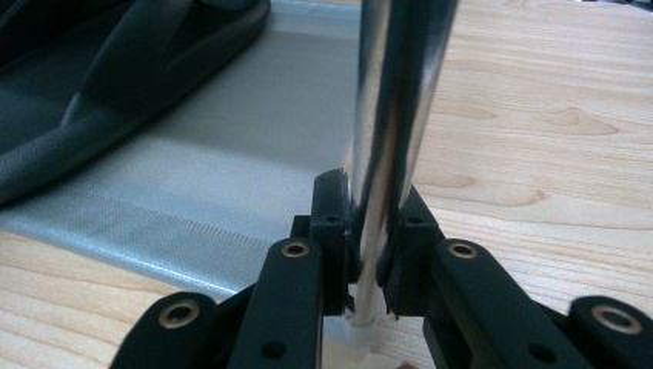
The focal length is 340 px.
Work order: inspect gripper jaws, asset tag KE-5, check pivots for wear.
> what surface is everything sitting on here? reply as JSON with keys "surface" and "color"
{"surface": "wood-grain tabletop", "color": "light tan"}
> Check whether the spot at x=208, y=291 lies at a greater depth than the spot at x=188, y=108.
no
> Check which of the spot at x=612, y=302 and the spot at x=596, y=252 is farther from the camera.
The spot at x=596, y=252 is deeper.
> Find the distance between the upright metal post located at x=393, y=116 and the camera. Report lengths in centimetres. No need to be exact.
I'd say 5 cm.
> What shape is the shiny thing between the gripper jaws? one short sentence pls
It's a long, straight, round cylinder.
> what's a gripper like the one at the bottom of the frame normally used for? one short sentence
It's used for grasping and holding objects so they can be picked up or moved.
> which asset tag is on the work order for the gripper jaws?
Asset tag KE-5
